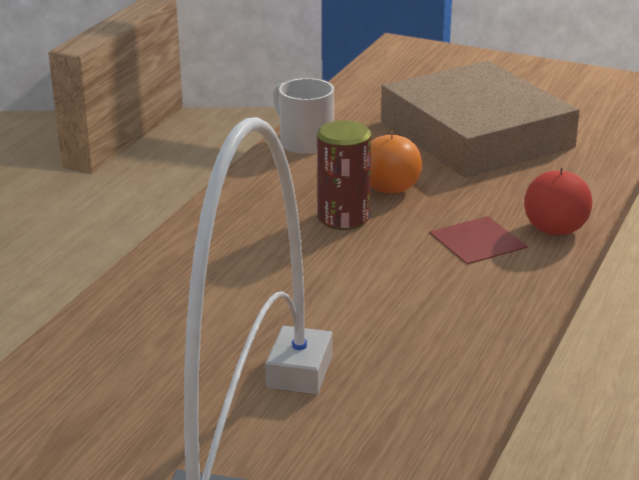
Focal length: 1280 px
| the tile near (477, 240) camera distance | 1.56 m |
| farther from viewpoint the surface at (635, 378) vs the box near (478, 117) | the surface at (635, 378) |
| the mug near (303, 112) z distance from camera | 1.75 m |
